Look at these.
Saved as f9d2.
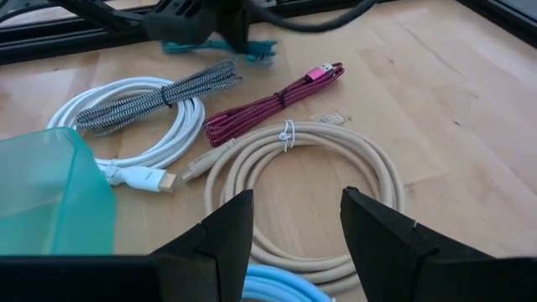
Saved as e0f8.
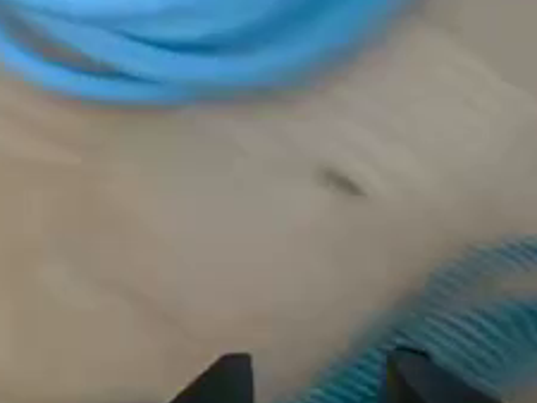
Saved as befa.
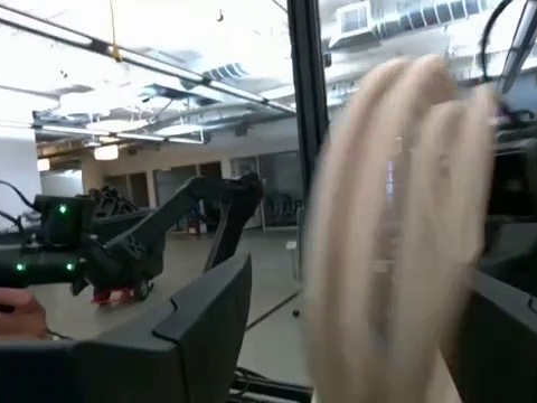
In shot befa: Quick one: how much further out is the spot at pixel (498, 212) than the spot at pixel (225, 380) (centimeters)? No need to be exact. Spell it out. thirteen centimetres
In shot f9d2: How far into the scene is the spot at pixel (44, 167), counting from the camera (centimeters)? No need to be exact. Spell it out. twenty-two centimetres
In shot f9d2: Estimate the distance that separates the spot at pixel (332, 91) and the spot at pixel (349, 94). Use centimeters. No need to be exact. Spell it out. two centimetres
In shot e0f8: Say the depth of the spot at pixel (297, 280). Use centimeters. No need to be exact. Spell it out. sixteen centimetres
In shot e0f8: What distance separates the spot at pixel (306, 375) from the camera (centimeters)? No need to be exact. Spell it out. sixteen centimetres
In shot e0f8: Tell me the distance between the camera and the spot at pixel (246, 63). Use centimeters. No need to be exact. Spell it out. fifteen centimetres
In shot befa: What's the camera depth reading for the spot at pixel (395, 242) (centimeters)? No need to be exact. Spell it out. seven centimetres
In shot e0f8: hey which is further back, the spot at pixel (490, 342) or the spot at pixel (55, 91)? the spot at pixel (55, 91)
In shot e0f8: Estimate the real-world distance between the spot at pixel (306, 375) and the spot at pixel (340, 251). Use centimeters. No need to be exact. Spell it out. three centimetres
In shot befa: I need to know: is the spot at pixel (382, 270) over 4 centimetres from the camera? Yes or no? yes
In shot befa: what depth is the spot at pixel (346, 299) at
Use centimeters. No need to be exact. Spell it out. seven centimetres
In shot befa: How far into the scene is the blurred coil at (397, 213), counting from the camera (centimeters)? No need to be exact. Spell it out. seven centimetres
